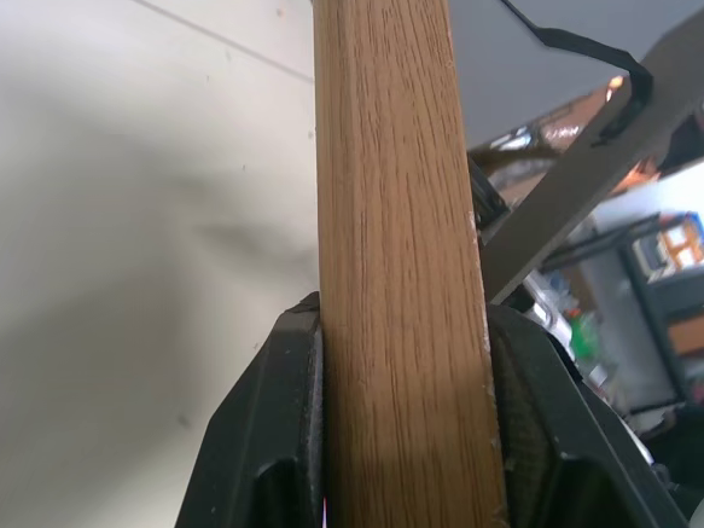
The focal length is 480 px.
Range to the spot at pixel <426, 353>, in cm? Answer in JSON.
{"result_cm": 7.3}

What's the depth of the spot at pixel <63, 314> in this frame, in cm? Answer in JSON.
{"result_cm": 16.8}

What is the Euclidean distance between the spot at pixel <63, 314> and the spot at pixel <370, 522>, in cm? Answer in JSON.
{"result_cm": 14.9}

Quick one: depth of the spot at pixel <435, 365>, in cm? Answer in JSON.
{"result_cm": 7.2}

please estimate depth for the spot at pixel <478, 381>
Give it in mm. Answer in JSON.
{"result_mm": 71}

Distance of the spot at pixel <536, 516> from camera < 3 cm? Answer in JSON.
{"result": false}

